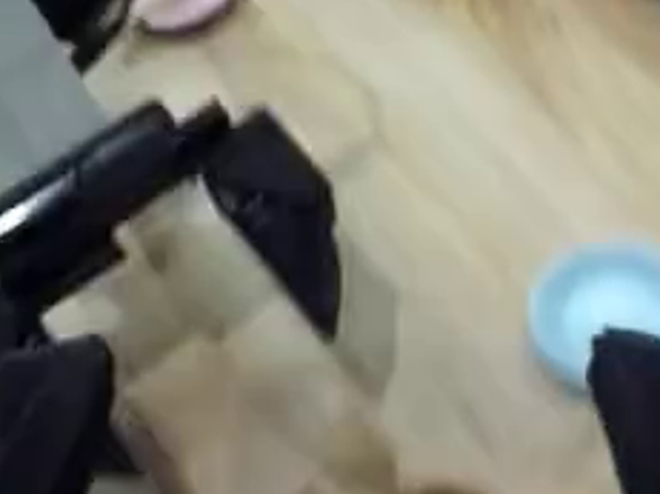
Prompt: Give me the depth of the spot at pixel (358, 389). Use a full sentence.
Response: The estimated depth of the spot at pixel (358, 389) from the camera is 50.9 cm.

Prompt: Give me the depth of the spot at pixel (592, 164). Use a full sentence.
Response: The estimated depth of the spot at pixel (592, 164) from the camera is 54.4 cm.

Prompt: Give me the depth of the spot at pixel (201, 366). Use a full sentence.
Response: The estimated depth of the spot at pixel (201, 366) from the camera is 53.8 cm.

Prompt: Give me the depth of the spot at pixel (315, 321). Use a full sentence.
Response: The estimated depth of the spot at pixel (315, 321) from the camera is 44.4 cm.

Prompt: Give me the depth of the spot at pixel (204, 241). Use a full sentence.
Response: The estimated depth of the spot at pixel (204, 241) from the camera is 58.1 cm.

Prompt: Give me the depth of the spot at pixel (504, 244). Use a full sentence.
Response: The estimated depth of the spot at pixel (504, 244) from the camera is 53.2 cm.

